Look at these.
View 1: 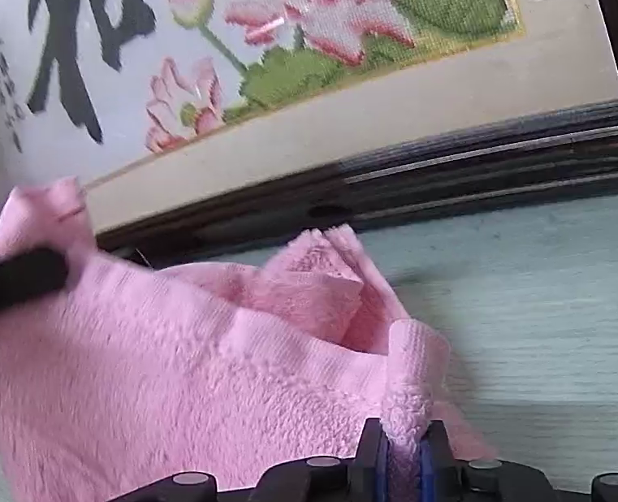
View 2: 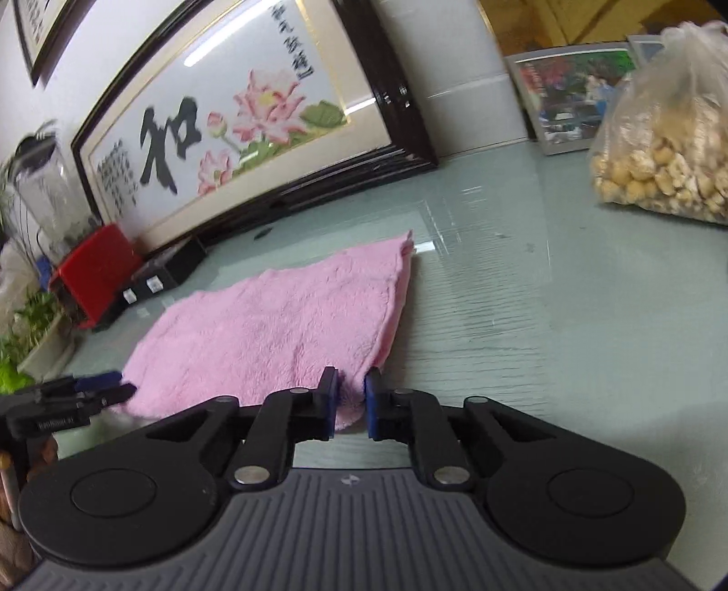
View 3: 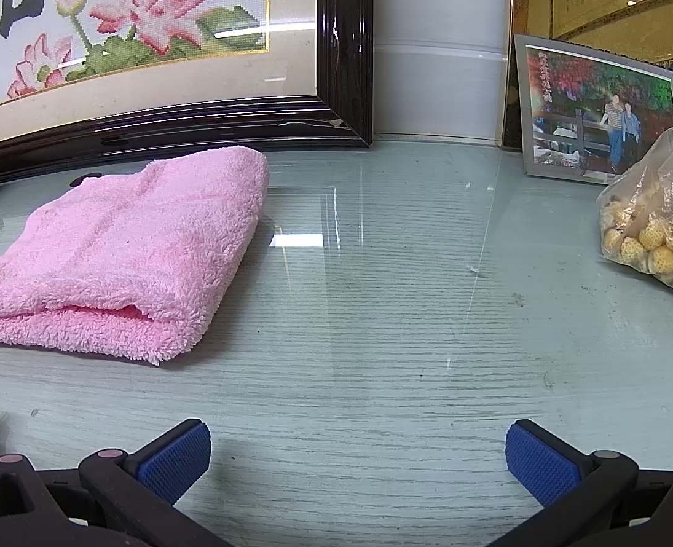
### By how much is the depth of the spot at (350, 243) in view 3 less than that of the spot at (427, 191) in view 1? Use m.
0.086 m

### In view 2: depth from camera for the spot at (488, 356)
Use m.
0.160 m

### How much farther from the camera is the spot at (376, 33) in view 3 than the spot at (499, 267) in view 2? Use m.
0.213 m

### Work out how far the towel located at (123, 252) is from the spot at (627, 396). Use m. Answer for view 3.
0.245 m

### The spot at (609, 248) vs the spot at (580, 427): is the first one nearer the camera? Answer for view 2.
No

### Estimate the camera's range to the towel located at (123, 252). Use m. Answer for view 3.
0.213 m

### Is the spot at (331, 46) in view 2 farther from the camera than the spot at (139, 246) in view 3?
Yes

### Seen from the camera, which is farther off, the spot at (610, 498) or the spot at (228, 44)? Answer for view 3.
The spot at (228, 44)

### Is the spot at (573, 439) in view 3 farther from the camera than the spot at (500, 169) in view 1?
No

